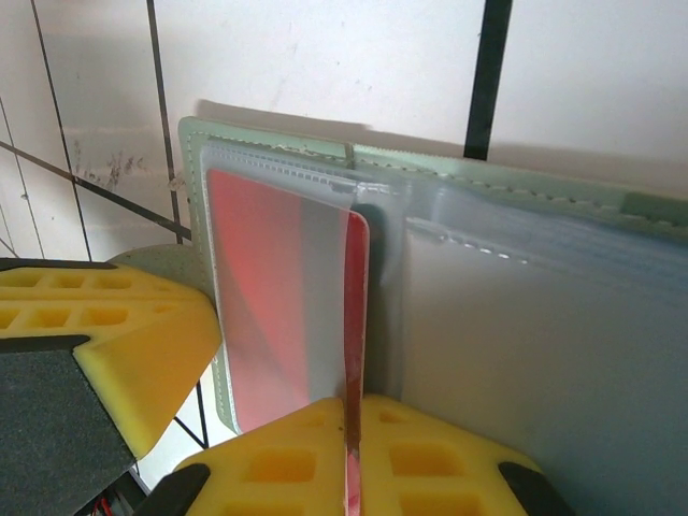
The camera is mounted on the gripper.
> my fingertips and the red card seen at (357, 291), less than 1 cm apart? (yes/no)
no
